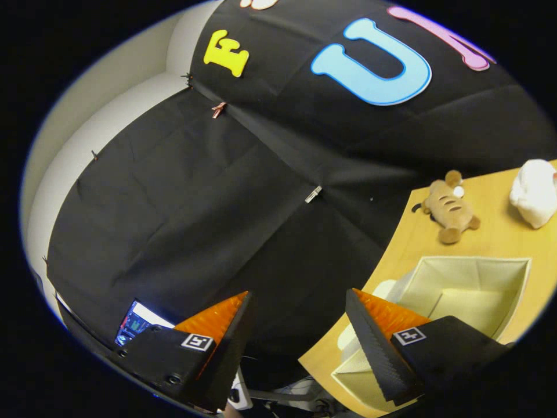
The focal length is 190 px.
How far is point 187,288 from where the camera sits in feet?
2.233

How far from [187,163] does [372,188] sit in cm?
89.0

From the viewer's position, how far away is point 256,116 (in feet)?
2.893

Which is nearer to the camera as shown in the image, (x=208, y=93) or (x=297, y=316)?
(x=297, y=316)

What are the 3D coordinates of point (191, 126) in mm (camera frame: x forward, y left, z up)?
(886, 493, 522)

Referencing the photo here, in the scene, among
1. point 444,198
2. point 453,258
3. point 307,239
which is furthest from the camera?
point 307,239

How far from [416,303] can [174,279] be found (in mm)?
837

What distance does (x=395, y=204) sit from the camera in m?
0.786

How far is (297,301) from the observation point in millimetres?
778

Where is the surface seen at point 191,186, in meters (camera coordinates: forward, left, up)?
(0.803, 0.398, 0.118)

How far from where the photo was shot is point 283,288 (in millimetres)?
781

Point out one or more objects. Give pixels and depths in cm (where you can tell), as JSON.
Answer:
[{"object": "white wall", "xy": [98, 116]}, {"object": "wooden table", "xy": [504, 238]}, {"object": "lit screen", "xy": [136, 322]}, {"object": "white plush toy", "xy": [536, 191]}, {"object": "brown plush mouse", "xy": [449, 206], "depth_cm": 34.4}, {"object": "cream fabric storage box", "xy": [469, 290]}]

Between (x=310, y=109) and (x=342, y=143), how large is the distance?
0.212 meters

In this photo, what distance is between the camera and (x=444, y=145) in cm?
40.2

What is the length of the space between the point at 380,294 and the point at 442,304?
20.0cm

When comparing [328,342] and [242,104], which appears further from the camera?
[242,104]

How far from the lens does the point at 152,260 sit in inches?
26.39

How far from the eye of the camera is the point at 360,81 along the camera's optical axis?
1.377 feet
